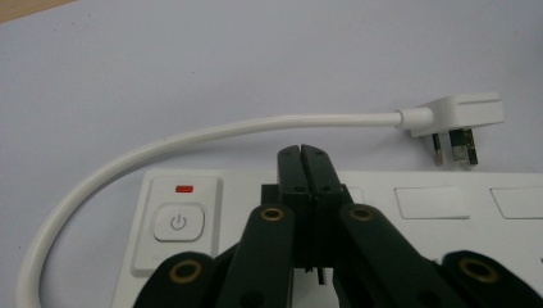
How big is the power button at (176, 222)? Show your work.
Physical size ≈ 1.8 cm
Edge pixels: (155, 222), (204, 222)
Size in pixels = 204 − 155 = 49 px
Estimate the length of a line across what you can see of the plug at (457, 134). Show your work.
Physical size ≈ 3.5 cm
Edge pixels: (455, 95), (460, 162)
Size in pixels = √((460 − 455)² + (162 − 95)²) = 67 px
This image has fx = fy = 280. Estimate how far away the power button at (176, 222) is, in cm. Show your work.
Distance from the camera = focal length × physical size / size in pixels = 280 × 1.8 / 49 = 10.3 cm
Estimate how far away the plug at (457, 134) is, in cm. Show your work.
Distance from the camera = focal length × physical size / size in pixels = 280 × 3.5 / 67 = 14.6 cm
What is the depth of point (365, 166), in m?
0.15
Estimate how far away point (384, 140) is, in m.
0.16
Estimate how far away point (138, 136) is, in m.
0.15
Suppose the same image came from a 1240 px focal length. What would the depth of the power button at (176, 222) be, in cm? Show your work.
Distance from the camera = focal length × physical size / size in pixels = 1240 × 1.8 / 49 = 45.6 cm
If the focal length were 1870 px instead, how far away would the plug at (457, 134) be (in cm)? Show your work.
Distance from the camera = focal length × physical size / size in pixels = 1870 × 3.5 / 67 = 97.7 cm
